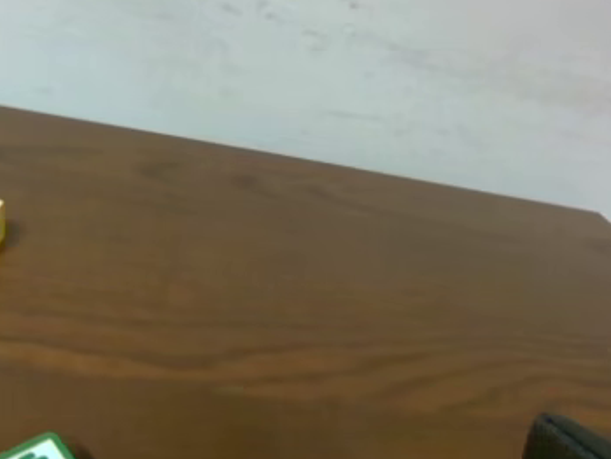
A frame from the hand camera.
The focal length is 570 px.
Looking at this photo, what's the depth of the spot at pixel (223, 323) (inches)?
about 14.2 inches
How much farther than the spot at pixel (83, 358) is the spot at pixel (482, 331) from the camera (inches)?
about 5.5 inches
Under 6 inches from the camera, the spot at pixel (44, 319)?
nope
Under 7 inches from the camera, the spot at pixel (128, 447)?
nope
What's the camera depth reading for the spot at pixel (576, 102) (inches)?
about 26.5 inches
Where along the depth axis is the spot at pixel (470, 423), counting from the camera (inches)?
about 13.9 inches
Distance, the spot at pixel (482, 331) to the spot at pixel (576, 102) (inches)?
about 14.1 inches
